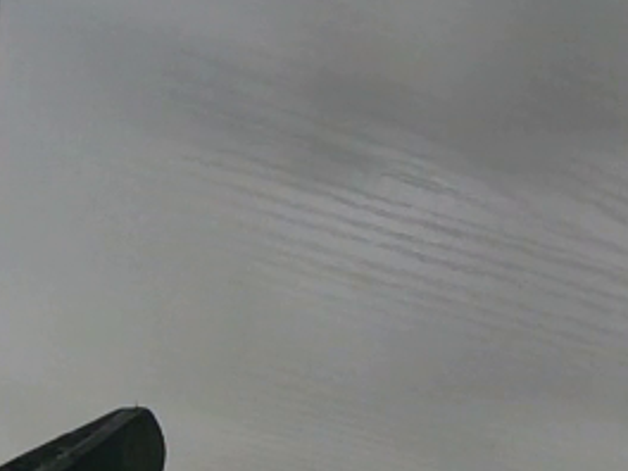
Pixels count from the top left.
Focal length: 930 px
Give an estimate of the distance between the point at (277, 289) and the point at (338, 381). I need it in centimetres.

2.9cm

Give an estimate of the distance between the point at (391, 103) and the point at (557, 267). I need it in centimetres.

5.4cm

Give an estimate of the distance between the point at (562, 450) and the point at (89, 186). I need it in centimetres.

13.4cm

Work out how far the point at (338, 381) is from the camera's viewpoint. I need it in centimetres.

23.7cm

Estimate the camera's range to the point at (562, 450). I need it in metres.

0.232m

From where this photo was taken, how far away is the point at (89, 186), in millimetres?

230mm

